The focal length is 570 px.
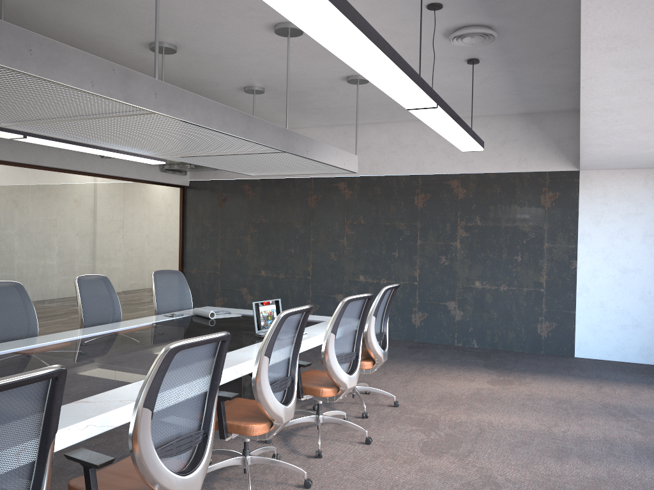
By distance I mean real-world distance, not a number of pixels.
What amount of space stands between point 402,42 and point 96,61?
9.94 ft

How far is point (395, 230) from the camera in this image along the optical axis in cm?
873

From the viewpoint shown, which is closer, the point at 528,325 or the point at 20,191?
the point at 20,191

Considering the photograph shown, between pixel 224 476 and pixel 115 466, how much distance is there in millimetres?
1112

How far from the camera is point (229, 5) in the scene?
436cm

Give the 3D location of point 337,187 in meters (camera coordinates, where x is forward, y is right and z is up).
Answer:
(9.12, 0.17, 0.93)

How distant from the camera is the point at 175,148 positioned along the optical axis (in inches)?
193

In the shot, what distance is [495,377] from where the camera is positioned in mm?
6502

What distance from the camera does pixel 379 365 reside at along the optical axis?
518 cm

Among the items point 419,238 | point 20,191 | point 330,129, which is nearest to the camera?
point 20,191

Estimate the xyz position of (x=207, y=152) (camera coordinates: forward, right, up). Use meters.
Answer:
(5.05, -1.06, 0.83)

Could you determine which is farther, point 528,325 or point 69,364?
point 528,325

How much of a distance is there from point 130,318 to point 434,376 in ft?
17.1

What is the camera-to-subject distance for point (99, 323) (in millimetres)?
5371

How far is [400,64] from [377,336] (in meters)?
2.82

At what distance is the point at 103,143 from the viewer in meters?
4.65

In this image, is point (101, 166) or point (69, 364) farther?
point (101, 166)

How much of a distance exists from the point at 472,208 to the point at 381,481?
17.4 ft

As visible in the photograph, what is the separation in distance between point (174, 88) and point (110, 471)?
2.17 metres

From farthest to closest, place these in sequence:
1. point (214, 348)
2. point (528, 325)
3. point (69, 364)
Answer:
point (528, 325) → point (69, 364) → point (214, 348)

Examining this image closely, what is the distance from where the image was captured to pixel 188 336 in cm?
461

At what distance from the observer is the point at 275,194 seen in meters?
9.59

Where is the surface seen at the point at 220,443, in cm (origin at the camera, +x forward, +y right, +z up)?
(430, -81, -150)
